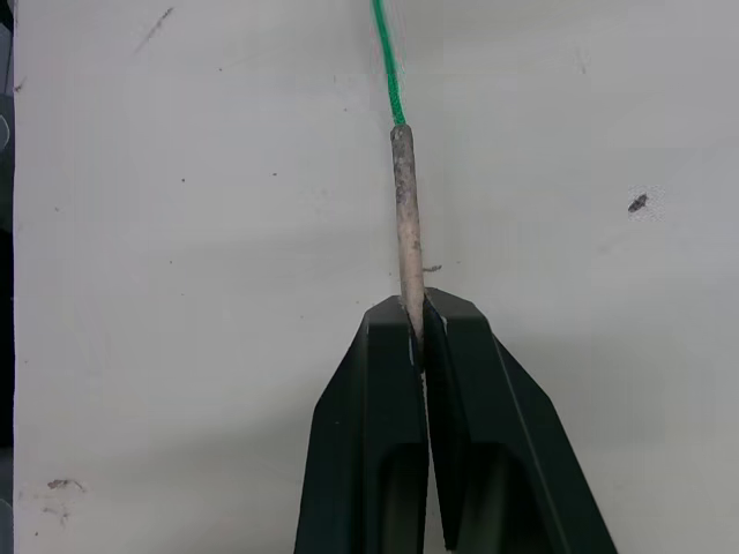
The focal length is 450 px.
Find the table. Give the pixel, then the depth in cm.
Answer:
(174, 289), 11.1 cm

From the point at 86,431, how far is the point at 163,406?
0.70 inches

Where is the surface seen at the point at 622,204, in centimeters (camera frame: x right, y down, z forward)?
(6.8, -1.8, 12.0)

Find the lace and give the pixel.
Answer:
[403, 208]

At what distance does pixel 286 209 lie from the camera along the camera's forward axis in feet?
0.384

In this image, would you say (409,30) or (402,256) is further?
(409,30)

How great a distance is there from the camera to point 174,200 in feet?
0.389

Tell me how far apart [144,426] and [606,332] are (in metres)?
0.109

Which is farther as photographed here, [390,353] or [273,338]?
[273,338]

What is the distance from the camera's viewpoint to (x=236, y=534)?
0.299 feet

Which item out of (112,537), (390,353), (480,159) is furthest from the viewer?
(480,159)

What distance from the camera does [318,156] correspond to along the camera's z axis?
122 mm

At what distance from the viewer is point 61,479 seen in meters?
0.097

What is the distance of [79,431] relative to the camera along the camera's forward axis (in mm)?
100

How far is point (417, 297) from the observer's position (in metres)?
0.099

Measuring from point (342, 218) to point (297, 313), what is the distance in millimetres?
27

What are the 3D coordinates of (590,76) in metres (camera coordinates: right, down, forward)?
(0.066, -0.059, 0.134)

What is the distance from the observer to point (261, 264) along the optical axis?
0.369 ft
